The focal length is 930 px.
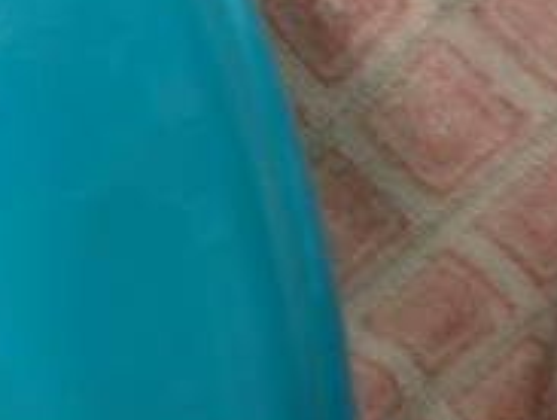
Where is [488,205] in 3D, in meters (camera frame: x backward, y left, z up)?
(-0.135, -0.030, 0.001)

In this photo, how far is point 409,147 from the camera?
0.135 metres

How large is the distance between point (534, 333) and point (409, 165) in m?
0.031

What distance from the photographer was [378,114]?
13.5 cm

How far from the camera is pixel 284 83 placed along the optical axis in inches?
5.38

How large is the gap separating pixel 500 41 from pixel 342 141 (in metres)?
0.027

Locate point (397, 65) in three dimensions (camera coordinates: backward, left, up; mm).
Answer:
(-132, -17, 21)

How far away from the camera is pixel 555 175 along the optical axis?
13.1 centimetres

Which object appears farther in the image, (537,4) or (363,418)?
(363,418)

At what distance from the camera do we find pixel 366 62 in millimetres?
133

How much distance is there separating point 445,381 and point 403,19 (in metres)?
0.056

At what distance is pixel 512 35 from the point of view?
12.7 cm

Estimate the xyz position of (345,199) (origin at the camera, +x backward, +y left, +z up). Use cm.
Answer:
(-14.0, -1.0, 0.2)

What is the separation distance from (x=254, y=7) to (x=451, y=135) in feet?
0.112

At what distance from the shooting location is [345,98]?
13.6 centimetres

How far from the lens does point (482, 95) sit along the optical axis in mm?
130

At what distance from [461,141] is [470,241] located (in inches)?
0.60

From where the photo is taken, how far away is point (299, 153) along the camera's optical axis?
13.6 centimetres

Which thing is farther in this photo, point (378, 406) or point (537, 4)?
point (378, 406)
